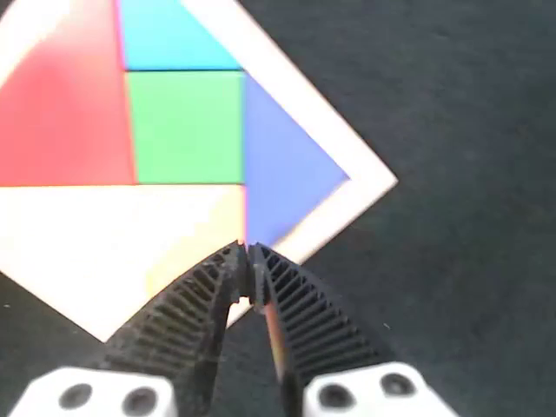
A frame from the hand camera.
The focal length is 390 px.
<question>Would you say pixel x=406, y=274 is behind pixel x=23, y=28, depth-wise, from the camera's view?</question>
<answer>yes</answer>
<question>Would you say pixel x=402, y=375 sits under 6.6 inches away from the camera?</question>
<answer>yes</answer>
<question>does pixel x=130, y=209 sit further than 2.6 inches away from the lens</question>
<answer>yes</answer>
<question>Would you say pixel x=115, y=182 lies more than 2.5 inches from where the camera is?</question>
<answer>yes</answer>
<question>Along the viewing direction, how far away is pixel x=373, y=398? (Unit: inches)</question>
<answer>2.9 inches</answer>
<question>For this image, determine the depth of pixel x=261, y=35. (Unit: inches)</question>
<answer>5.2 inches</answer>
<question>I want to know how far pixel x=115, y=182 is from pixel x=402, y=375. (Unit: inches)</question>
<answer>4.5 inches</answer>
